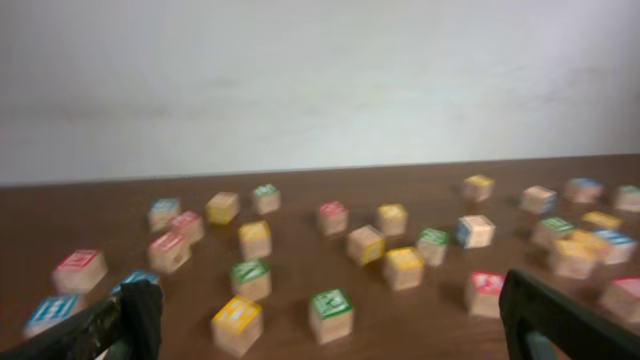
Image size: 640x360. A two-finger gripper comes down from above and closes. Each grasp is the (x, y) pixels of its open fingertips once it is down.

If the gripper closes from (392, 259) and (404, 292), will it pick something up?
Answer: Yes

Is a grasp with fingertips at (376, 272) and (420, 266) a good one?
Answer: Yes

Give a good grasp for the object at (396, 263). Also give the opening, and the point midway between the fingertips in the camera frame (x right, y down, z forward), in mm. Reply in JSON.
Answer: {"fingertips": [[380, 281], [431, 280]], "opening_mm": 58, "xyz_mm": [96, 112, 361]}

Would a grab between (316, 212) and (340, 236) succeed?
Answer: Yes

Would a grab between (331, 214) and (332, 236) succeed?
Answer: Yes

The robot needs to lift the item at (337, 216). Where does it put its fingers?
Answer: [[310, 222], [352, 223]]

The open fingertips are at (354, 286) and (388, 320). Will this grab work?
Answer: No

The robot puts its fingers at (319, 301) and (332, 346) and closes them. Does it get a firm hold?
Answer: Yes

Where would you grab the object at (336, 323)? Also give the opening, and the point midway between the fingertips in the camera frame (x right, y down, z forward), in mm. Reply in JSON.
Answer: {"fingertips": [[304, 329], [355, 313]], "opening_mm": 53, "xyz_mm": [10, 135, 311]}

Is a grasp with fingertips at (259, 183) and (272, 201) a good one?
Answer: No

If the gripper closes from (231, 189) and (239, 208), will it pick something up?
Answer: No

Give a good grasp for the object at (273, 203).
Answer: [[244, 212], [289, 199]]

